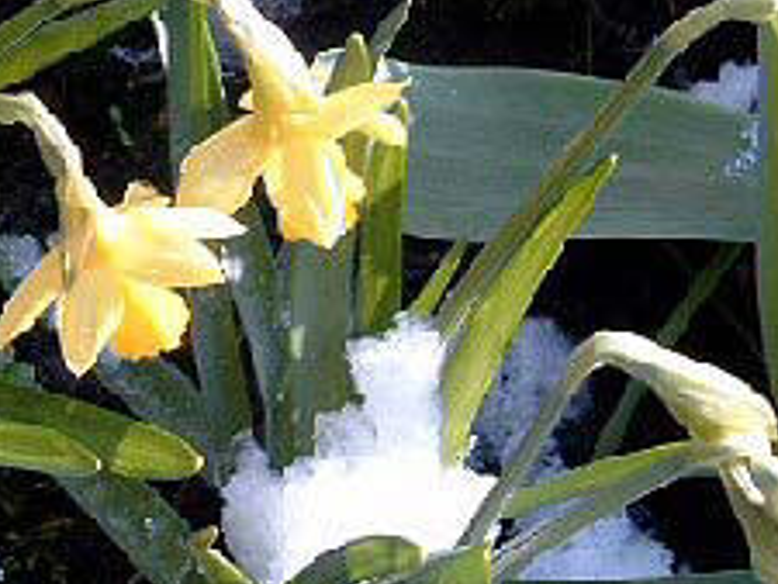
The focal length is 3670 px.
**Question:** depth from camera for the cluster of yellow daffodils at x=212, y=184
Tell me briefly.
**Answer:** Approximately 69.3 cm.

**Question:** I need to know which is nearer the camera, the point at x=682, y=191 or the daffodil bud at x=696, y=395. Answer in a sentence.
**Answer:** That would be the daffodil bud at x=696, y=395.

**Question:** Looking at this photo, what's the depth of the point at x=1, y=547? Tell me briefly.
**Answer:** About 85.4 cm.

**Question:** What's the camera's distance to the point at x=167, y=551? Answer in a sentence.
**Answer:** I'd estimate 80.4 cm.

